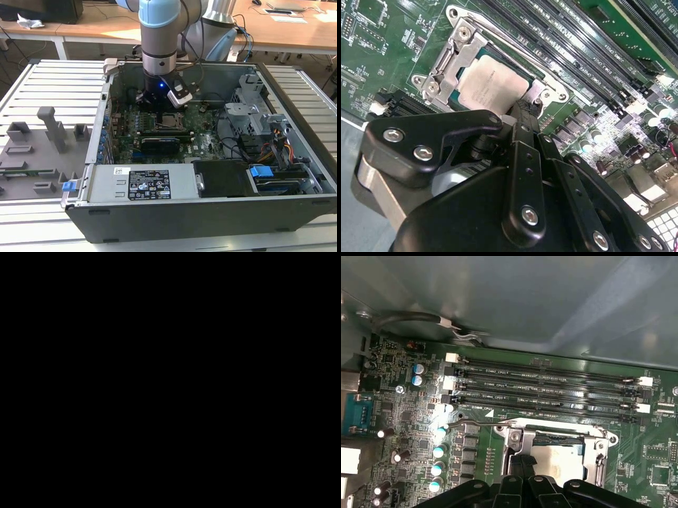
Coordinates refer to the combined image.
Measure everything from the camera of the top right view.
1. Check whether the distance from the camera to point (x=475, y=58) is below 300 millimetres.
Yep.
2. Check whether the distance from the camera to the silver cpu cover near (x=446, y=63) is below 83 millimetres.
Nope.
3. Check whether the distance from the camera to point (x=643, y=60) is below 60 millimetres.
Nope.
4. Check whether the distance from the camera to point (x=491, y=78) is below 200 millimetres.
Yep.
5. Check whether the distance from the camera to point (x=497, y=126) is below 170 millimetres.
Yep.
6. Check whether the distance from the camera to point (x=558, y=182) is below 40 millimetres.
Nope.
